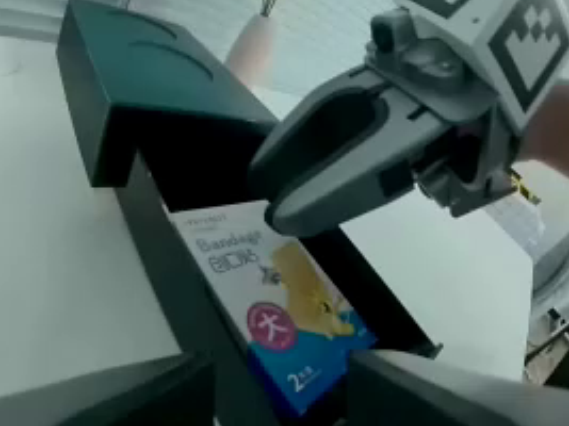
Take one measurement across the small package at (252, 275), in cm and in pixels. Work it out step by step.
Real span ~ 13.2 cm
Edge pixels: (199, 209), (336, 381)
Span in pixels = sqrt((336 - 199)**2 + (381 - 209)**2) = 220 px
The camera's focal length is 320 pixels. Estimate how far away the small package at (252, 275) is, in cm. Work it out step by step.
Depth = focal length * real span / span in pixels = 320 * 13.2 / 220 = 19.2 cm
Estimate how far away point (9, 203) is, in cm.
15.8
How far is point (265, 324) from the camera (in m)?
0.165
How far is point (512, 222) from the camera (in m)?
1.572
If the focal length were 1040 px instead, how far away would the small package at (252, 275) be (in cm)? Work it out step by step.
Depth = focal length * real span / span in pixels = 1040 * 13.2 / 220 = 62.4 cm
